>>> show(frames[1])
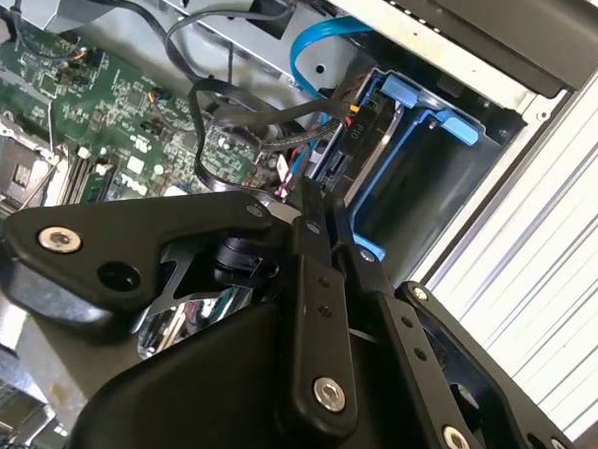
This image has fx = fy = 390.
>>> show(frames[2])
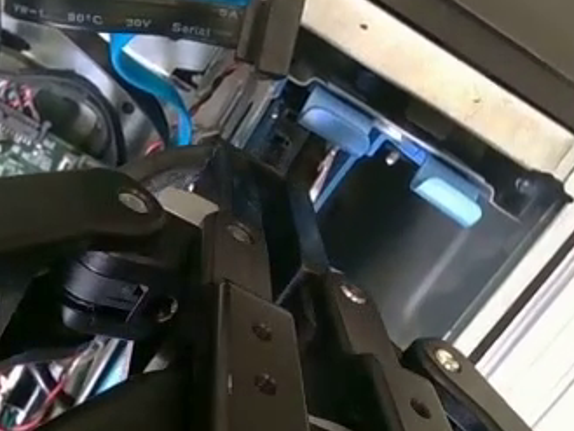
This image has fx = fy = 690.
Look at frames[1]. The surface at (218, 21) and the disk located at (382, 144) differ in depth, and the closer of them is the disk located at (382, 144).
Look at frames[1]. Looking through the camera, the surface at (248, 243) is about 4.2 inches away.
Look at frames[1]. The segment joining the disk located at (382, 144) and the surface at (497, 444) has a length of 5.4 inches.
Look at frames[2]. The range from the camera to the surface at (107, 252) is 4.0 inches.
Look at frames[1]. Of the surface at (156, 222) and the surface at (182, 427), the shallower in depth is the surface at (182, 427).
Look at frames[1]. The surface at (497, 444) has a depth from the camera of 3.2 inches.
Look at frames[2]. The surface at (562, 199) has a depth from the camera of 6.1 inches.
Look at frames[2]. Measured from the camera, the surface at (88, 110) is 11.6 inches away.
